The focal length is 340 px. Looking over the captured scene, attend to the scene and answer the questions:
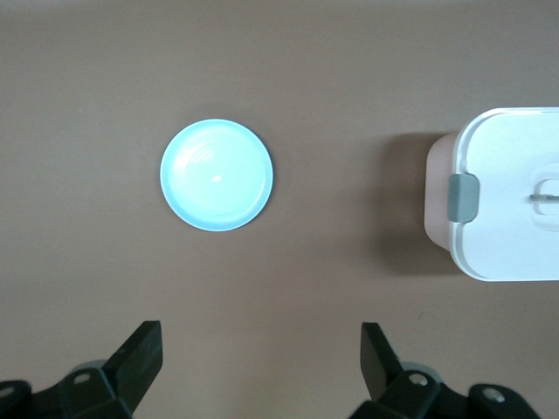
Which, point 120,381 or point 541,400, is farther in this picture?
point 541,400

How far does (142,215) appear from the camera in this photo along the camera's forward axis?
0.580m

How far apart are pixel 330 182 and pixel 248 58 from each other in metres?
0.248

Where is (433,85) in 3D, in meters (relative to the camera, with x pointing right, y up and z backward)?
(0.262, 0.220, -0.581)

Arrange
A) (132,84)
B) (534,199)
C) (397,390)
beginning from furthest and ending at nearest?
(132,84) → (534,199) → (397,390)

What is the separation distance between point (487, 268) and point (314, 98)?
1.219 ft

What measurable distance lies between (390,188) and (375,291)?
19.2cm

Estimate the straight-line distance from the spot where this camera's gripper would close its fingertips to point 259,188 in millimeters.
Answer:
426

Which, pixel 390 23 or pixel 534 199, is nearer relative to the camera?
pixel 534 199

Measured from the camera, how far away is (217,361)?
24.43 inches

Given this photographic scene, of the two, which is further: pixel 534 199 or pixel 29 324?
pixel 29 324

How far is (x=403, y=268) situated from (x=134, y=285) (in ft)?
1.588

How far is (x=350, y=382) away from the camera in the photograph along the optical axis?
0.641 metres

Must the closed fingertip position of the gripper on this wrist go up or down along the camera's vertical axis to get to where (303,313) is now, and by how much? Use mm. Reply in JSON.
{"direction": "down", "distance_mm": 122}

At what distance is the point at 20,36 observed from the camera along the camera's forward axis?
1.753ft

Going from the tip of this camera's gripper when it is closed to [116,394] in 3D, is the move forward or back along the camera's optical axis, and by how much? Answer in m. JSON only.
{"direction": "back", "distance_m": 0.056}

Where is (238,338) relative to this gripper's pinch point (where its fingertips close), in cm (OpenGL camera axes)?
(-7.0, -16.6, -45.3)

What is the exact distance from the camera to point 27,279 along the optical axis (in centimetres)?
58.2

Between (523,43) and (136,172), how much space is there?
0.700 m

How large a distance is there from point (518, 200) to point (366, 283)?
275 mm

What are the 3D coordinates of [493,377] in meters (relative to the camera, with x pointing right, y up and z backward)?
(0.415, -0.322, -0.658)

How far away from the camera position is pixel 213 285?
0.602 metres

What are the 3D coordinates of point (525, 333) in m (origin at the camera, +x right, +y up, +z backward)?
(0.471, -0.234, -0.650)

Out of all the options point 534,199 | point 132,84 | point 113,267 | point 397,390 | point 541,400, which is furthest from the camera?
point 541,400

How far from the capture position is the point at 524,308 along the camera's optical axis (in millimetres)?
643

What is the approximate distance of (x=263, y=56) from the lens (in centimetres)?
55.9

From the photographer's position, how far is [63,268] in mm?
583
